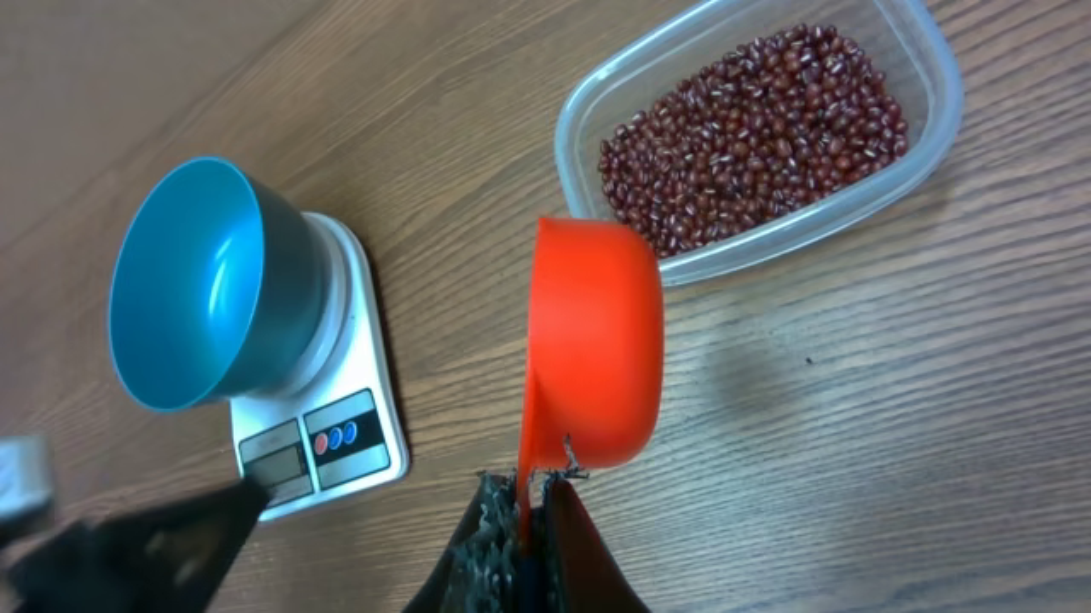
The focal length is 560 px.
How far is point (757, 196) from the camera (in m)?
0.253
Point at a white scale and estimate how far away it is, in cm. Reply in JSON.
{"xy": [316, 428], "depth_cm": 39.0}
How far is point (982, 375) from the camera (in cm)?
23.9
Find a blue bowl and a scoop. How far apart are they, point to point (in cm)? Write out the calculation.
Blue bowl: pixel (217, 297), depth ≈ 42.7 cm
Scoop: pixel (607, 317), depth ≈ 9.1 cm
Offset across the image ≈ 26.2 cm
Depth offset = 42.7 - 9.1 = 33.6 cm
Distance = sqrt(offset across the image^2 + depth offset^2) = sqrt(26.2^2 + 33.6^2) = 42.6 cm
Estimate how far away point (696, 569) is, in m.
0.279
